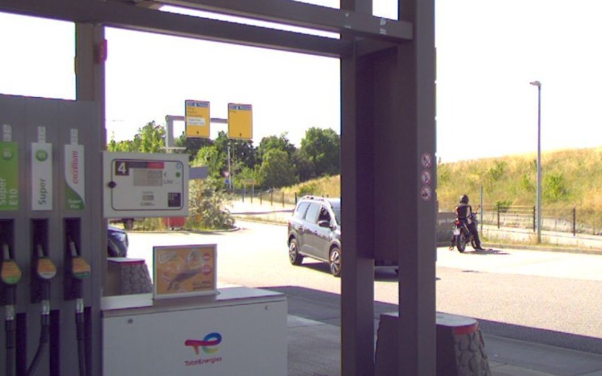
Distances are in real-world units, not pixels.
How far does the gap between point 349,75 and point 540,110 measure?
1818cm

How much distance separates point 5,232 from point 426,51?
2944 millimetres

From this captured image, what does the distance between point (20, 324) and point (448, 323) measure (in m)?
5.37

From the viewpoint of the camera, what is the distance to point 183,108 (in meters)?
58.9

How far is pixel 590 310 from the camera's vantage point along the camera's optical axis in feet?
32.5

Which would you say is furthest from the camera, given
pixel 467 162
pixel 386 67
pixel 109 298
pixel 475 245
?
pixel 467 162

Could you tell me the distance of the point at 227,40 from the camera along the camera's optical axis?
5.05 metres

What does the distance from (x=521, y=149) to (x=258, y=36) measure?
6195 centimetres

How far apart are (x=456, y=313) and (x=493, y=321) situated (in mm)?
720

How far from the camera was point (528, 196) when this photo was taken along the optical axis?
4912 centimetres

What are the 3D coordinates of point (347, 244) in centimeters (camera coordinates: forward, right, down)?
(559, 37, 43)

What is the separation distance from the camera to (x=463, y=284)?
13333 millimetres

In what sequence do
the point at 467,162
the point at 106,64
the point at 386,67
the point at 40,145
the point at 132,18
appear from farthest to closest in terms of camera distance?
the point at 467,162
the point at 106,64
the point at 386,67
the point at 132,18
the point at 40,145

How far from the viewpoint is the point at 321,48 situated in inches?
211

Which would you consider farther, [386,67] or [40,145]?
[386,67]

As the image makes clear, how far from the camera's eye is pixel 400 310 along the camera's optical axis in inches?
393

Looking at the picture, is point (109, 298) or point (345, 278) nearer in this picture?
point (109, 298)

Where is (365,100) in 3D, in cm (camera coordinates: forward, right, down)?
(558, 51, -66)

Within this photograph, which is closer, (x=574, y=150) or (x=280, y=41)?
(x=280, y=41)

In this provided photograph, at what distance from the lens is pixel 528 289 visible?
12.3m

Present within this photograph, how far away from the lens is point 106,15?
444 centimetres

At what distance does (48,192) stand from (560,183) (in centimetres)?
4772

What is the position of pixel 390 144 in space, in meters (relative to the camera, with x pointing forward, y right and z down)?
(5.52, 0.70, -0.33)
